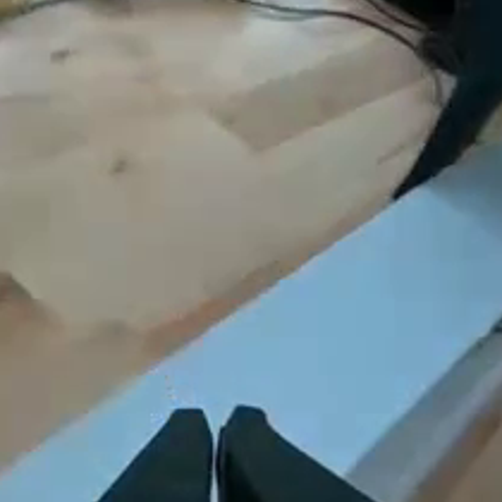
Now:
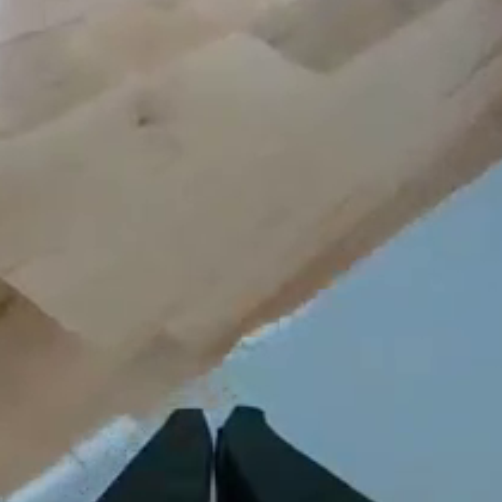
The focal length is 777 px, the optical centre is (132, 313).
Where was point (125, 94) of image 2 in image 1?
[105, 148]
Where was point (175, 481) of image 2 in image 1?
on the gripper
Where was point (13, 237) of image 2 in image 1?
[13, 243]
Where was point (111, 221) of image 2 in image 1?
[86, 241]
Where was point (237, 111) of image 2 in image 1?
[189, 171]
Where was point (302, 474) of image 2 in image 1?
on the gripper
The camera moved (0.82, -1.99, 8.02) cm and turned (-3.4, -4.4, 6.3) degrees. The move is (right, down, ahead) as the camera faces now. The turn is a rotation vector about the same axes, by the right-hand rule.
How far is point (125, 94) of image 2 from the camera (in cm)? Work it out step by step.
In image 1: (105, 148)
Lens distortion: small
Corrected for the turn = (105, 148) rotated by (3.4, 4.4, -6.3) degrees = (144, 100)
Shift in x = 144 - 125 = 19 px
Pixels from centre = 144 - 132 = 12 px
Depth = (focal length * move right - pixels from centre * move ahead) / shift = (777 * 0.82 - 12 * 8.02) / 19 = (637.14 - 96.24) / 19 = 540.9 / 19 = 28.5 cm
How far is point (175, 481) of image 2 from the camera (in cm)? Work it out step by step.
In image 1: it moves with the camera, so can't triangulate
Depth ~ 8.1 cm
